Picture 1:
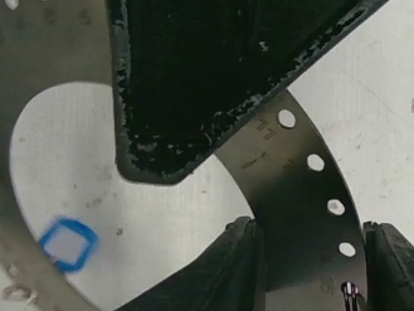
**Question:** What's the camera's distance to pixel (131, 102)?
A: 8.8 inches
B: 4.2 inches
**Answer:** B: 4.2 inches

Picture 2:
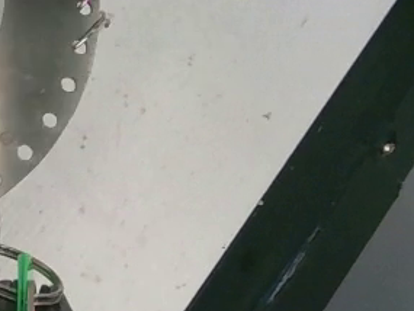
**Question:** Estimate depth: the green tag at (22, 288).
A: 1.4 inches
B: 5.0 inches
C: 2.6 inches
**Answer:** B: 5.0 inches

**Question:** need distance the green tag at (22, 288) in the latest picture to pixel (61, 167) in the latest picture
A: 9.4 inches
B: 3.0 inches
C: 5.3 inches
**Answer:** C: 5.3 inches

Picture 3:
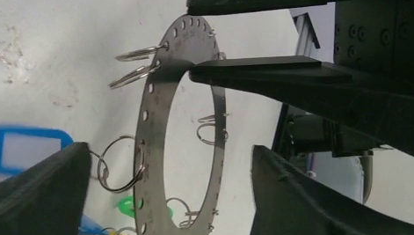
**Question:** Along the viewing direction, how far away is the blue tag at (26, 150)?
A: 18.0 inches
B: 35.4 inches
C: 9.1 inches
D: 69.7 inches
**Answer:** C: 9.1 inches

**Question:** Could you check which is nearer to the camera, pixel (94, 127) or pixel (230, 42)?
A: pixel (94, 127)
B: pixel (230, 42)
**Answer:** A: pixel (94, 127)

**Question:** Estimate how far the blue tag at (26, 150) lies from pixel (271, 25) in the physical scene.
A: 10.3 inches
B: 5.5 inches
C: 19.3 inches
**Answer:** C: 19.3 inches

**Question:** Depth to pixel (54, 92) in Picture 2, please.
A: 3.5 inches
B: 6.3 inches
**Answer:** B: 6.3 inches

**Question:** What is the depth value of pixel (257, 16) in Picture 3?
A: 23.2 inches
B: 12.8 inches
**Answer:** A: 23.2 inches

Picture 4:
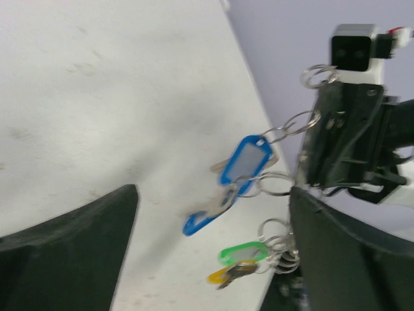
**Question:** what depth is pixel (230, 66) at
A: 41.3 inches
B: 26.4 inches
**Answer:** B: 26.4 inches

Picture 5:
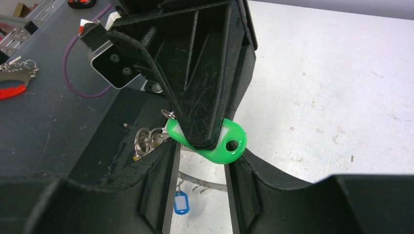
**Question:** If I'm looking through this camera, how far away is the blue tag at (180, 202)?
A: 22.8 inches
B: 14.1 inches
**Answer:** B: 14.1 inches

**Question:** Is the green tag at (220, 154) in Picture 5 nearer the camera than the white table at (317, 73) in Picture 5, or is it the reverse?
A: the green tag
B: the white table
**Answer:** A: the green tag

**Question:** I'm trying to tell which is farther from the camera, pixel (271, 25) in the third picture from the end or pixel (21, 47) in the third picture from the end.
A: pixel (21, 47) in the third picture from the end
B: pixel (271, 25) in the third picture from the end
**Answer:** B: pixel (271, 25) in the third picture from the end

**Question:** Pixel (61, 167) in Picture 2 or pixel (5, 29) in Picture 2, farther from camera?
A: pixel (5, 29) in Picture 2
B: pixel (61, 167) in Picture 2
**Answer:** B: pixel (61, 167) in Picture 2

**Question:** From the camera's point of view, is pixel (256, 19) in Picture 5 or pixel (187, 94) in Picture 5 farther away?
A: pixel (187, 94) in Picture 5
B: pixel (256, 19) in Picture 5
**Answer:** B: pixel (256, 19) in Picture 5

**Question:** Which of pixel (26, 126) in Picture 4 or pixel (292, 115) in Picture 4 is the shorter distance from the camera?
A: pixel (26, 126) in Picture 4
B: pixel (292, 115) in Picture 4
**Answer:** A: pixel (26, 126) in Picture 4

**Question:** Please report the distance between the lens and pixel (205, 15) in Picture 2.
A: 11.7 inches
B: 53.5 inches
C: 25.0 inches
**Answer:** A: 11.7 inches

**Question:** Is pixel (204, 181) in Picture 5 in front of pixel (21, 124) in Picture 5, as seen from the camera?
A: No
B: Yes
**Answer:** B: Yes

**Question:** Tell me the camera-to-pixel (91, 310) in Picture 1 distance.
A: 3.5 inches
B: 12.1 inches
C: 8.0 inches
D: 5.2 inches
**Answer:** C: 8.0 inches

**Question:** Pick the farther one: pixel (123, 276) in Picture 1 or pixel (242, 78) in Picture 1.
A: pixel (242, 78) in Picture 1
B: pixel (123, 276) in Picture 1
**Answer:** B: pixel (123, 276) in Picture 1

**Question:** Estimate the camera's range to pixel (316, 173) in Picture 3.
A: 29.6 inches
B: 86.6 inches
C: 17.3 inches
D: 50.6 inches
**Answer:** A: 29.6 inches

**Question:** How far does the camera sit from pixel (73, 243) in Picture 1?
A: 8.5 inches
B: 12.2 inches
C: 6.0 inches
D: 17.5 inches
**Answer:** B: 12.2 inches

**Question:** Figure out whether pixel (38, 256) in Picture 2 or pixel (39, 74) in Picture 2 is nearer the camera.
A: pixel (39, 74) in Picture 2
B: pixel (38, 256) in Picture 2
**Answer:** A: pixel (39, 74) in Picture 2

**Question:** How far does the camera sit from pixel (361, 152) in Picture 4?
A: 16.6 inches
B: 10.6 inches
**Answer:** B: 10.6 inches

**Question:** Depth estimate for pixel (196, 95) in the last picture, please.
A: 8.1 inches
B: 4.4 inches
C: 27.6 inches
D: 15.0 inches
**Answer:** B: 4.4 inches

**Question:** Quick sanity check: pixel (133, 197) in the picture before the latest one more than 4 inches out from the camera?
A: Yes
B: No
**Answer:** A: Yes

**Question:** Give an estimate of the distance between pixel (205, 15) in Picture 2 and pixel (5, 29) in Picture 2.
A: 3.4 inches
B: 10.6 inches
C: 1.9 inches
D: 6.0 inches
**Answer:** D: 6.0 inches

